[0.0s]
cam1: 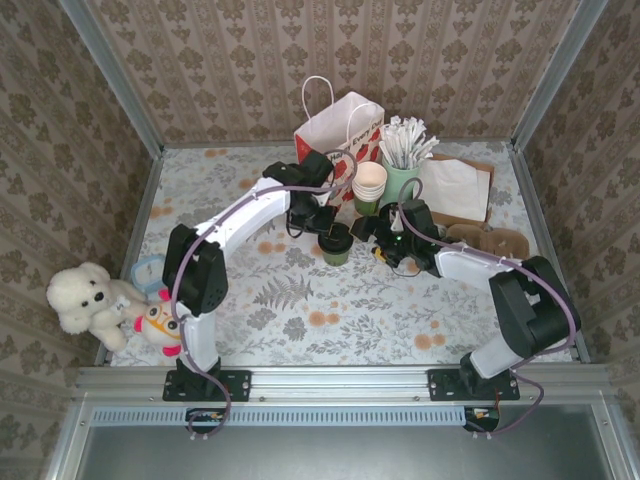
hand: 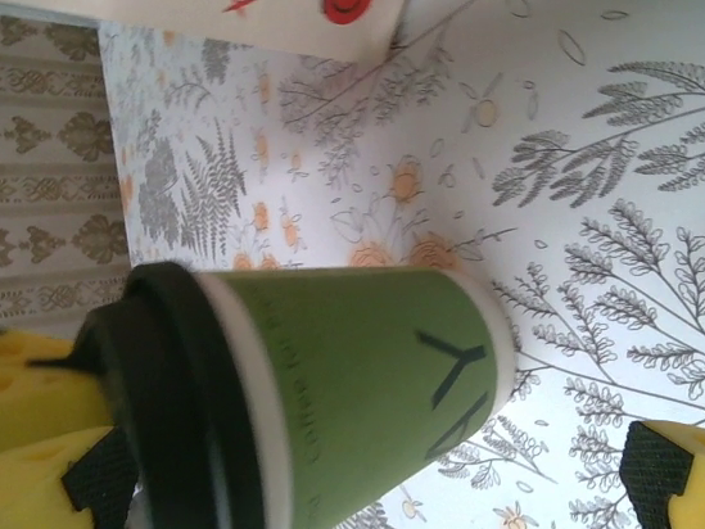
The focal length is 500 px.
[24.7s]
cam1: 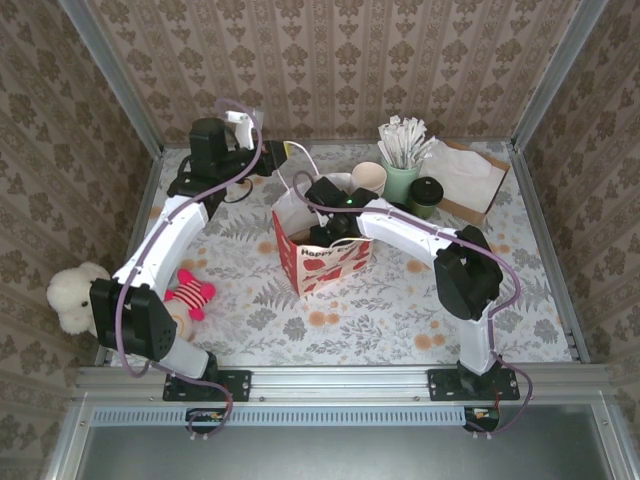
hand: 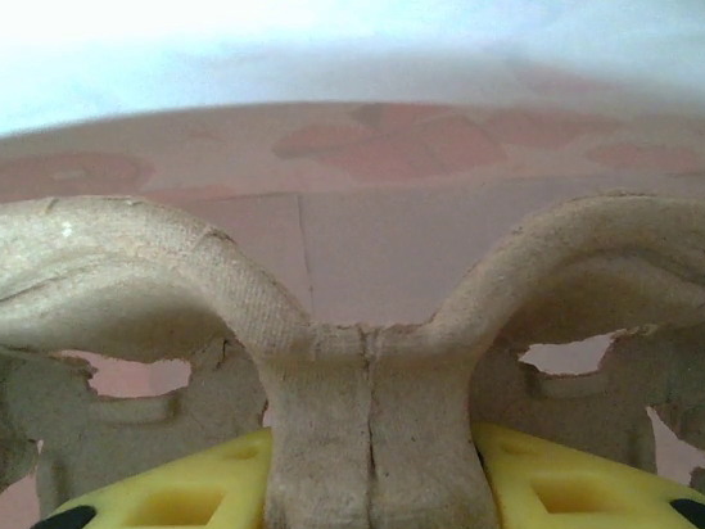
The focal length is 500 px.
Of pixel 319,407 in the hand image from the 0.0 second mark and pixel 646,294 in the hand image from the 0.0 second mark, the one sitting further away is pixel 646,294 in the hand image from the 0.0 second mark.
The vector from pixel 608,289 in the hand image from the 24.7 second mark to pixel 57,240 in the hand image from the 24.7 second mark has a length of 9 centimeters.
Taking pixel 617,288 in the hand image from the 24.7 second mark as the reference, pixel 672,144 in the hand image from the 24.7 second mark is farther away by 7 centimeters.
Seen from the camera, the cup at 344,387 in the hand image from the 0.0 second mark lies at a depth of 12 centimeters.
